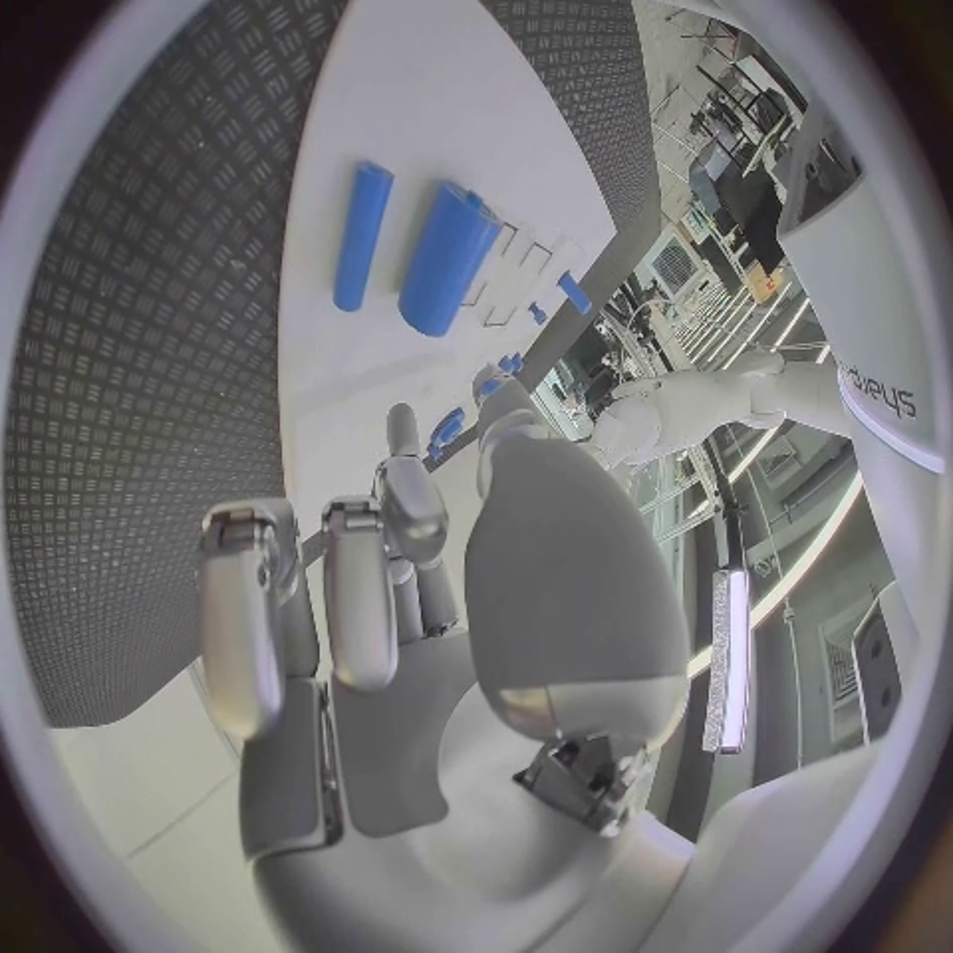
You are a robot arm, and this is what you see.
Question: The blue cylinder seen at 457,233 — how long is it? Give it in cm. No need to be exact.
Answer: Approximately 6 centimetres.

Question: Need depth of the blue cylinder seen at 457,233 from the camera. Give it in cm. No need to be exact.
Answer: Approximately 10 centimetres.

